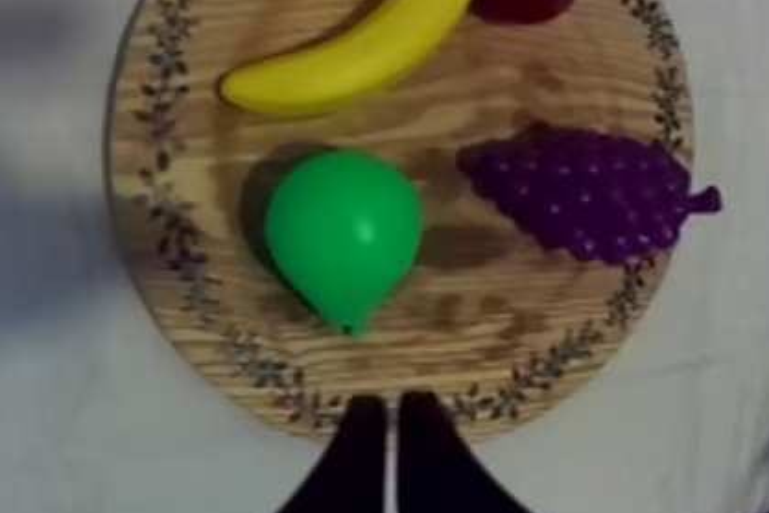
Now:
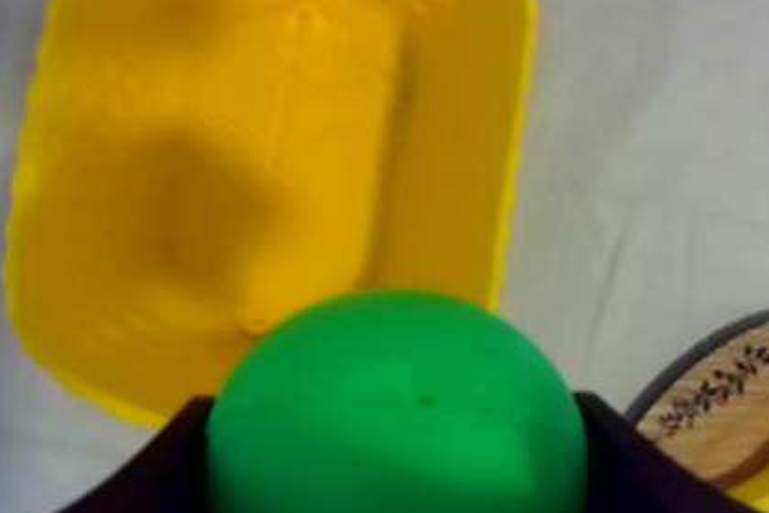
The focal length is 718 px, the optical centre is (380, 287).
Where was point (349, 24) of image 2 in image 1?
out of view
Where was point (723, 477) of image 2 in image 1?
[310, 40]
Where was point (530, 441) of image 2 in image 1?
out of view
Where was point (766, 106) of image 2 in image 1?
out of view
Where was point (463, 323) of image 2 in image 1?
out of view
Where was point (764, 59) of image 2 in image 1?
out of view
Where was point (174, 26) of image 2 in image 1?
out of view
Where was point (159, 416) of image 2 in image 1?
out of view
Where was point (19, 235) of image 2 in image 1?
out of view
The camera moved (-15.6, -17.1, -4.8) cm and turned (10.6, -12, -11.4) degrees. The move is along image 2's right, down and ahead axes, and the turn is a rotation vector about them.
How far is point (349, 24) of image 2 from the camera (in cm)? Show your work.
In image 1: out of view, so can't triangulate
Depth ≈ 34.8 cm
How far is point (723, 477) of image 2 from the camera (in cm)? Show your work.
In image 1: (310, 40)
Lens distortion: too large to triangulate
Depth ≈ 39.2 cm
